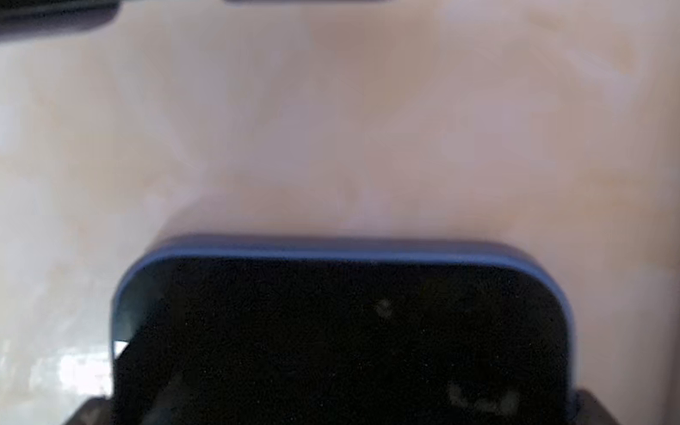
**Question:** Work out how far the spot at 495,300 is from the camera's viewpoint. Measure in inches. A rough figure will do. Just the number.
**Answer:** 3

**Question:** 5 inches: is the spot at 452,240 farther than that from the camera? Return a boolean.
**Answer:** False

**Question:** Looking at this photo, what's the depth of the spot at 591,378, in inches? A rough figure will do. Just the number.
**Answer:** 4

